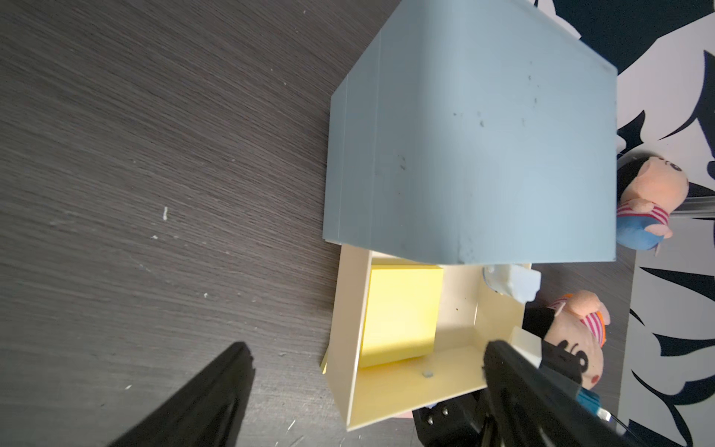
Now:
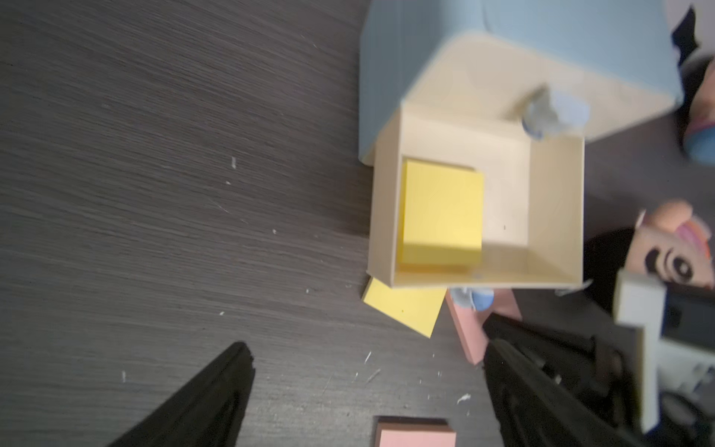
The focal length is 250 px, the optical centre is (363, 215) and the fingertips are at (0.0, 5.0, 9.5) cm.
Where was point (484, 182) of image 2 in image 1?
[443, 275]
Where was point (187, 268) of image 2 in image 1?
[89, 337]
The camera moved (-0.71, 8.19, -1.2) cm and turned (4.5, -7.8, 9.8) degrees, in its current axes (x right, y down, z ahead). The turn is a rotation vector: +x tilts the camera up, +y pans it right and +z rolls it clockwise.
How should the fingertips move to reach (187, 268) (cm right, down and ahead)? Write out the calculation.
Match in image 1: (89, 337)
Lens distortion: small
Corrected for the turn = (89, 337) rotated by (-4.5, 7.8, -9.8) degrees = (167, 385)
Shift in y = 385 - 268 = 117 px
Pixels from centre = 385 - 215 = 170 px
Depth = (focal length × move down - pixels from centre × move ahead) / shift = (250 × 8.19 - 170 × (-1.2)) / 117 = (2047.5 - (-204)) / 117 = 2251.5 / 117 = 19.2 cm
Right of the camera ≈ -13.6 cm
Down from the camera ≈ 3.9 cm
Offset = (right, down, depth) - fingertips = (-13.6, 3.9, 19.2) - (0.0, 5.0, 9.5) = (-13.6, -1.1, 9.7) cm
Between the fingers? no
